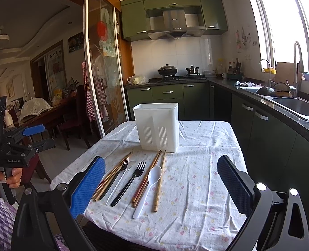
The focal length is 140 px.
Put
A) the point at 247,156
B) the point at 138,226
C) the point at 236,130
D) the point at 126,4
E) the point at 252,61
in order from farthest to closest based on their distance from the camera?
the point at 126,4
the point at 252,61
the point at 236,130
the point at 247,156
the point at 138,226

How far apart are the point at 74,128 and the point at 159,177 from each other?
194.4 cm

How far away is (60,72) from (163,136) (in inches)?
143.63

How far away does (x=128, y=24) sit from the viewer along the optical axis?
1818 millimetres

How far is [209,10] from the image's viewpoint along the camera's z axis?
1.522 m

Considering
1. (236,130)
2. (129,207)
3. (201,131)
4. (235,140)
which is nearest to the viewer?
(129,207)

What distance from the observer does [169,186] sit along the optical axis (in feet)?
1.071

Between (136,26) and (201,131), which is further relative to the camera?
(136,26)

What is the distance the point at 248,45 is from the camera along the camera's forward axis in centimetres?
130.0

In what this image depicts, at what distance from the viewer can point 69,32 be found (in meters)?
2.246

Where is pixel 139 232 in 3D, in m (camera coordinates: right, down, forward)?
(-0.032, 0.211, 0.212)

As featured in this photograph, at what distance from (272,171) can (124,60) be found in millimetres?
2352

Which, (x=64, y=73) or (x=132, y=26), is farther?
(x=64, y=73)

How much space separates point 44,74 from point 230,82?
456.3 cm

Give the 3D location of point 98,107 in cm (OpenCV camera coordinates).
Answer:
(-58.8, -17.7, 135.3)

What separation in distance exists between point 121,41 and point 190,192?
2.345 meters

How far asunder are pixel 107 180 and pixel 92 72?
1240 mm

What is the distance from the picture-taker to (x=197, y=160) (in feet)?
1.343

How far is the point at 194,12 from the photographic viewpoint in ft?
5.905

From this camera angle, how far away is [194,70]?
206.5cm

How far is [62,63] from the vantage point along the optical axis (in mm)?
2640

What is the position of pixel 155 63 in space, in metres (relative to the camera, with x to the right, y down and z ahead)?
(0.015, -1.151, 2.385)

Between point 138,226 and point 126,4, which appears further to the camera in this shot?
point 126,4
